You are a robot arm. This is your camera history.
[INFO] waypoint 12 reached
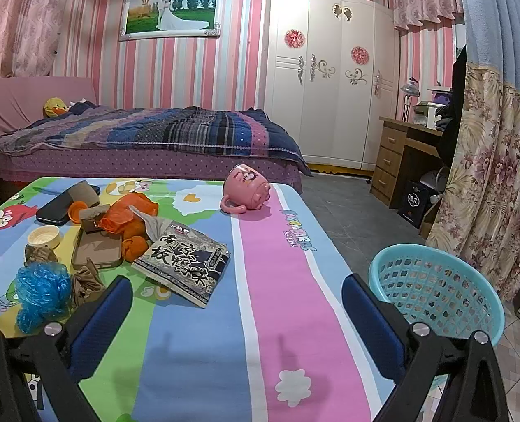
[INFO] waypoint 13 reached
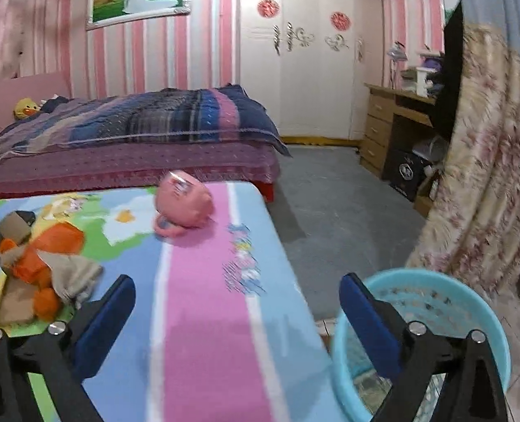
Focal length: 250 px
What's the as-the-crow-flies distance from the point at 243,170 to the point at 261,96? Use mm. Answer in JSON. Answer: {"estimate_mm": 1471}
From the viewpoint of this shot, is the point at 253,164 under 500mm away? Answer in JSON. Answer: {"estimate": false}
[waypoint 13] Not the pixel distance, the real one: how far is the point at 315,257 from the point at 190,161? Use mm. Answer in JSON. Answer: {"estimate_mm": 703}
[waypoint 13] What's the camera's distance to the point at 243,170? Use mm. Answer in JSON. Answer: {"estimate_mm": 1135}
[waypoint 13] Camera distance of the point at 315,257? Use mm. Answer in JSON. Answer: {"estimate_mm": 1096}
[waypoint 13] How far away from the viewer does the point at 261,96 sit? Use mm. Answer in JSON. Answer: {"estimate_mm": 2278}
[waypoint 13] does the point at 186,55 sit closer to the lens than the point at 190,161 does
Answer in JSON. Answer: {"estimate": false}
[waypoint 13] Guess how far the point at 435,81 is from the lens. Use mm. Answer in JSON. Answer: {"estimate_mm": 1162}
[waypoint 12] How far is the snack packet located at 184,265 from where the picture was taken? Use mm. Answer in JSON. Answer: {"estimate_mm": 287}
